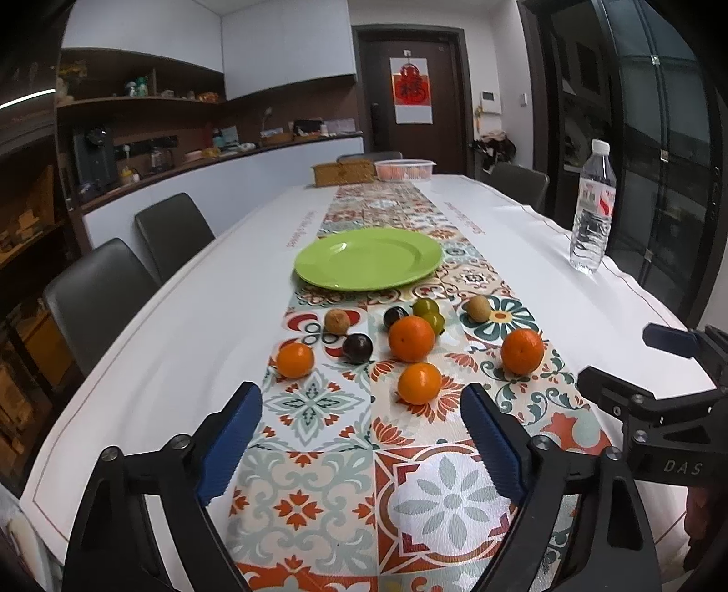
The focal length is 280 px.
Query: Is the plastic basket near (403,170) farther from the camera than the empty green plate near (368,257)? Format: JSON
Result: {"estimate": true}
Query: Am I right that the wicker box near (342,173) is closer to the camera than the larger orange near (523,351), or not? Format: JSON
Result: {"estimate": false}
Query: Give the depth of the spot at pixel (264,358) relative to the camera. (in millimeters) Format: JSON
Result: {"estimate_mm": 270}
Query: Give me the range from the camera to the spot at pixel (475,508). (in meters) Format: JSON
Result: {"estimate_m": 0.132}
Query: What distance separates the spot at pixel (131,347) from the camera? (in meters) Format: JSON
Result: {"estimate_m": 0.302}
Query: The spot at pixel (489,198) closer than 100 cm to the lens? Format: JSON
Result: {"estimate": true}
